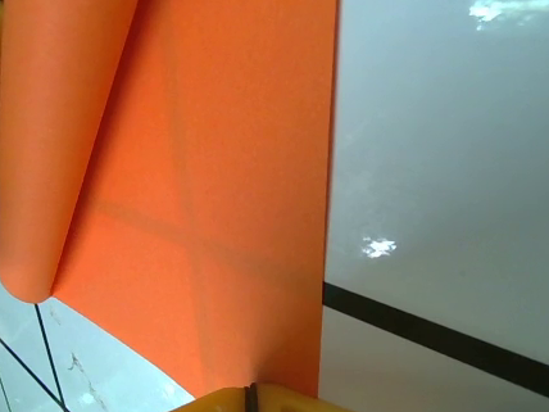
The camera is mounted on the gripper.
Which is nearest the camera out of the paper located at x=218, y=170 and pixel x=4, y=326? paper located at x=218, y=170
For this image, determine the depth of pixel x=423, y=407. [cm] 6.7
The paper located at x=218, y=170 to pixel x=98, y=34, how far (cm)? 2.7
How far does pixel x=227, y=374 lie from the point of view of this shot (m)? 0.098
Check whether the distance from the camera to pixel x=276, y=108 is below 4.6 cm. No.
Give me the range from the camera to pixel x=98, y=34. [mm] 71
